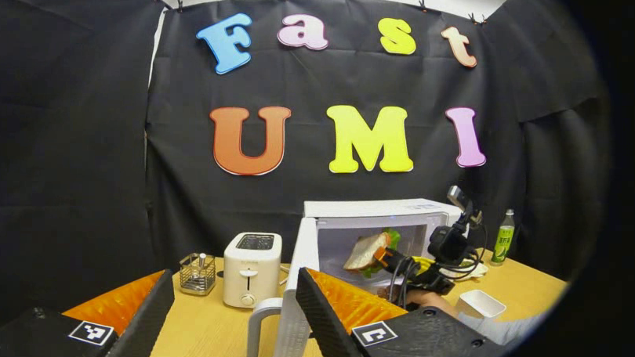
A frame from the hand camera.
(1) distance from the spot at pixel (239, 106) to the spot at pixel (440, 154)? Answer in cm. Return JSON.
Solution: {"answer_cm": 82.9}
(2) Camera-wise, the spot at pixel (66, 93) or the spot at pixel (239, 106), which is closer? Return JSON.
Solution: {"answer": "spot at pixel (66, 93)"}
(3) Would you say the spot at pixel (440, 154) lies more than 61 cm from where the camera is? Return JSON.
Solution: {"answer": true}
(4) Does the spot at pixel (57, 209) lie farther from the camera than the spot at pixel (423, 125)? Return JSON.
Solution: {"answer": false}
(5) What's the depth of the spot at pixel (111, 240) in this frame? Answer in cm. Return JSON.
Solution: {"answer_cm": 61.3}
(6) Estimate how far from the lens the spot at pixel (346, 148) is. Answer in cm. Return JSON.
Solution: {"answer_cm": 93.4}
